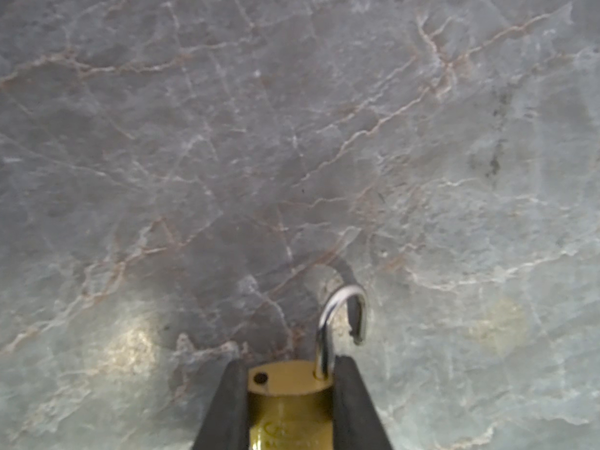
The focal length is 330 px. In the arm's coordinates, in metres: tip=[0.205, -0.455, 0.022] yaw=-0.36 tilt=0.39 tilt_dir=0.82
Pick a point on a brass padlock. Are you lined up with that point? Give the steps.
Brass padlock: at (290, 410)
Going straight down, the gripper lands at: (280, 383)
Offset right in the picture ≈ 0.001 m
Offset up in the picture ≈ -0.002 m
Picture right, in the arm's axes = (cos(yaw), sin(yaw)) = (cos(-0.36), sin(-0.36)) = (0.936, -0.352)
Picture up, in the arm's axes = (-sin(yaw), cos(yaw)) = (0.352, 0.936)
Move = offset right × picture right + offset up × picture up = 0.001 × (0.936, -0.352) + (-0.002) × (0.352, 0.936) = (0.000, -0.002) m
New position = tip + move = (0.205, -0.455) + (0.000, -0.002) = (0.205, -0.457) m
Length of the move = √(0.000² + (-0.002)²) = 0.002 m
Lined up (within 0.02 m)? 0.002 < 0.02, so yes
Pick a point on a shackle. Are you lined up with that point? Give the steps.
Shackle: at (346, 310)
Going straight down, the gripper lands at: (280, 383)
Offset right in the picture ≈ 0.022 m
Offset up in the picture ≈ 0.016 m
Picture right, in the arm's axes = (cos(yaw), sin(yaw)) = (cos(-0.36), sin(-0.36)) = (0.936, -0.352)
Picture up, in the arm's axes = (-sin(yaw), cos(yaw)) = (0.352, 0.936)
Move = offset right × picture right + offset up × picture up = 0.022 × (0.936, -0.352) + 0.016 × (0.352, 0.936) = (0.026, 0.007) m
New position = tip + move = (0.205, -0.455) + (0.026, 0.007) = (0.231, -0.448) m
Length of the move = √(0.026² + 0.007²) = 0.027 m
Lined up (within 0.02 m)? 0.027 ≥ 0.02, so no
